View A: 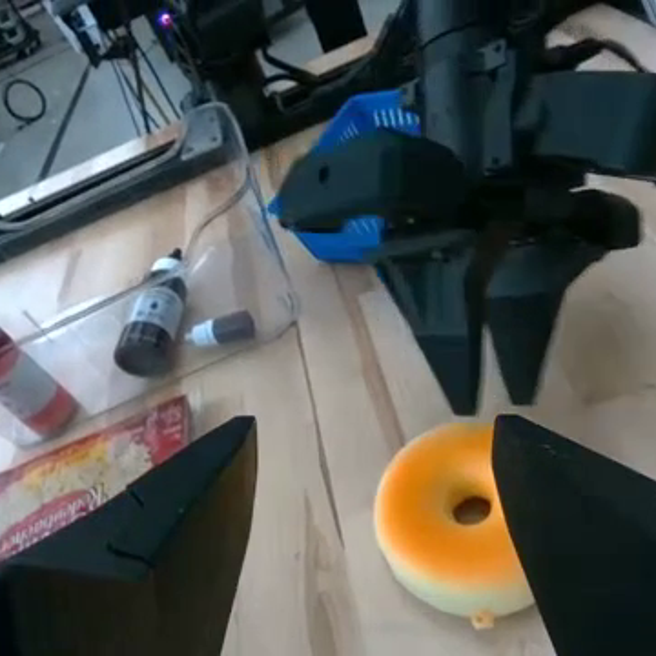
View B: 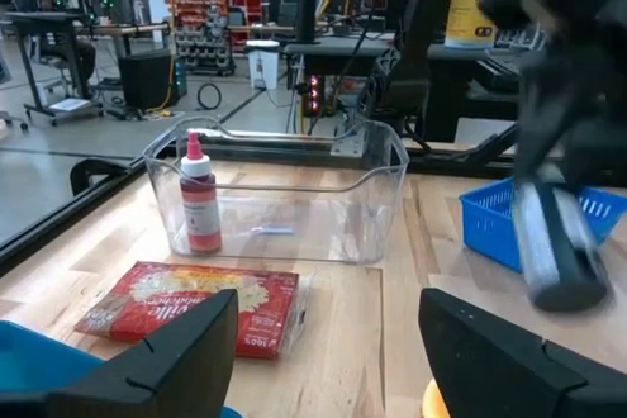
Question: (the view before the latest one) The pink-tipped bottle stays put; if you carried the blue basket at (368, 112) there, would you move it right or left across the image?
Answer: left

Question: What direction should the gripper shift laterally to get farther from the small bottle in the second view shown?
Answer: right

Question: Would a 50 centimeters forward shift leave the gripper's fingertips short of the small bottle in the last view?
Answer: no

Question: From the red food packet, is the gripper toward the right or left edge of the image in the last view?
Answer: right

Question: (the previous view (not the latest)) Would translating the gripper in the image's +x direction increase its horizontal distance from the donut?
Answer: no

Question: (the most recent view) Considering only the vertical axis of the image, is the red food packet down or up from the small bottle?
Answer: down

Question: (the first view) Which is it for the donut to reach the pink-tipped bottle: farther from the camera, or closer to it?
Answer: farther

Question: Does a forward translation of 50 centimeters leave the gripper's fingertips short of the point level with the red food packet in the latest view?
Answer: no

